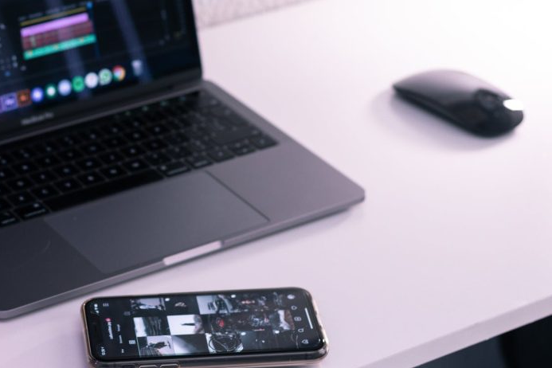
The distance of the laptop key at (103, 189) from the laptop keyboard at (77, 163) is about 41 mm.
The laptop key at (103, 189) appears at a camera distance of 1118 mm.
The scene depth at the black mouse at (463, 100) is 1191 mm.
From the lens, the smartphone is about 980 mm away.
